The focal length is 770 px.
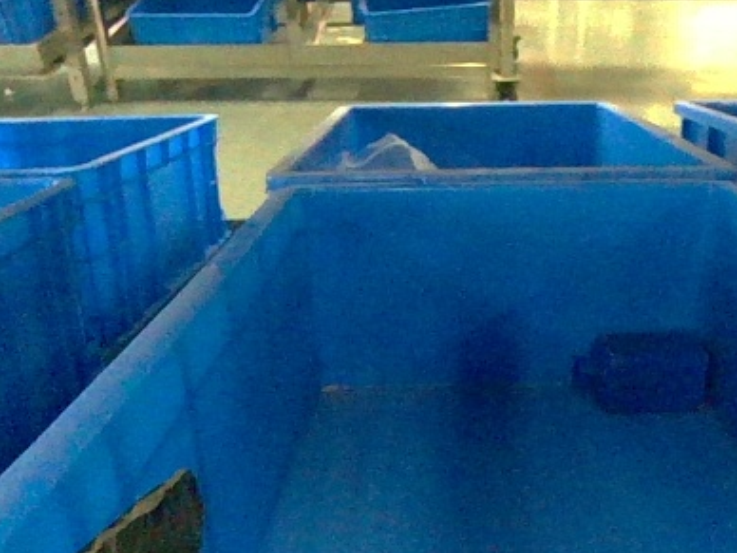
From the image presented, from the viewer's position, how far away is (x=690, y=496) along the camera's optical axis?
1.420 ft

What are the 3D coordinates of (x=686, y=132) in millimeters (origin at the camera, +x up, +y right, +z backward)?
(176, 386, -915)

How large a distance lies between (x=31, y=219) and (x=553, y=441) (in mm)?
381

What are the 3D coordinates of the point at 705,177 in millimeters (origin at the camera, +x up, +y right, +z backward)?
(70, 237, -527)

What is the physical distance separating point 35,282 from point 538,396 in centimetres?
35.9

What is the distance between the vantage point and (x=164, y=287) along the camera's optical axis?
823 mm

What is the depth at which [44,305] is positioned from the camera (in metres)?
0.555

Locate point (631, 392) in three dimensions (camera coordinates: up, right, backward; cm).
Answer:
(-8.1, 18.2, -51.4)

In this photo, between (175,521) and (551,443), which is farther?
(551,443)

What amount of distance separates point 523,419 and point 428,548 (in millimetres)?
145

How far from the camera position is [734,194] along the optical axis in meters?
0.490

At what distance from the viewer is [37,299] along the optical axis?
0.546 metres

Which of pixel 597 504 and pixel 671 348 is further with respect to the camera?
pixel 671 348

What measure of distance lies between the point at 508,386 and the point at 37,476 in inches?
16.19

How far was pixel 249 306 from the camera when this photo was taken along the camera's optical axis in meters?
0.402

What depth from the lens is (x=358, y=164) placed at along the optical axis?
0.816m

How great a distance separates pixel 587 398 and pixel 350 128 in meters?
0.524

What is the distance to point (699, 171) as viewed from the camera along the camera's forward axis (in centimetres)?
53.4

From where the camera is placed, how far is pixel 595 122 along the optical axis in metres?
0.955

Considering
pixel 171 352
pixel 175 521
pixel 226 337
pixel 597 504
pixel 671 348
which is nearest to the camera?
pixel 175 521

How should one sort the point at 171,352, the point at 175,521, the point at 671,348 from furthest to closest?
the point at 671,348, the point at 171,352, the point at 175,521

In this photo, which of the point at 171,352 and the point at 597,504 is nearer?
the point at 171,352
